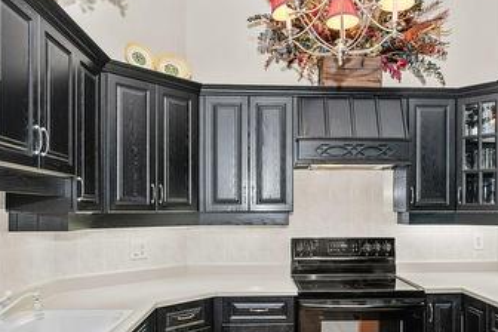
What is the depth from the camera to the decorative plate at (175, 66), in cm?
315.4
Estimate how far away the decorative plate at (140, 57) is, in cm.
297.9
